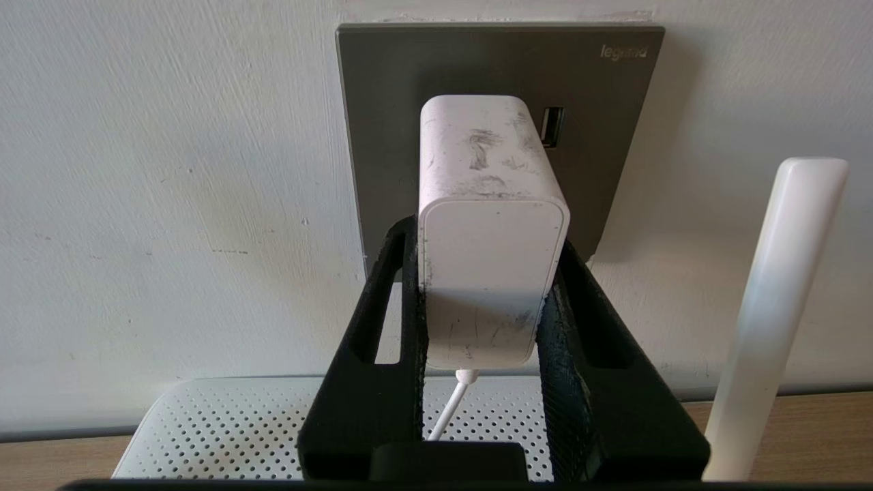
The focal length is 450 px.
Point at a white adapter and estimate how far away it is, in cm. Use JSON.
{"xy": [492, 206], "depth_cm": 8.7}
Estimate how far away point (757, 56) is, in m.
0.14
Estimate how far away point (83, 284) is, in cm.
17.4
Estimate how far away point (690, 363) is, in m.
0.22
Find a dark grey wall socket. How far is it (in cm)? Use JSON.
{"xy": [574, 67], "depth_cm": 12.3}
